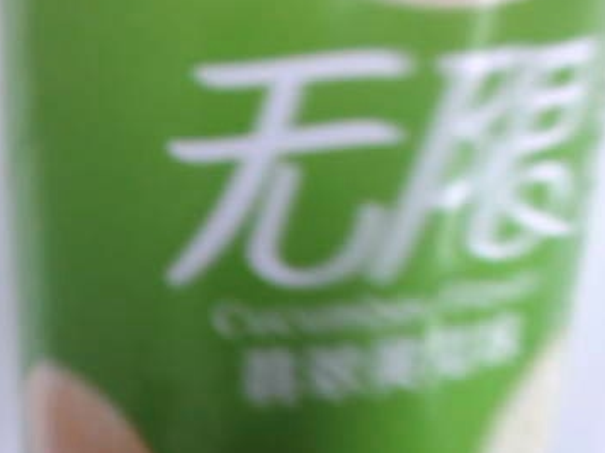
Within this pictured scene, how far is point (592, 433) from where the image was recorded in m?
0.147

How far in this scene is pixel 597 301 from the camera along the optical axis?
14.1cm

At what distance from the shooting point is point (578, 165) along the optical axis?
136 millimetres

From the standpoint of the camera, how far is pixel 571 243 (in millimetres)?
139
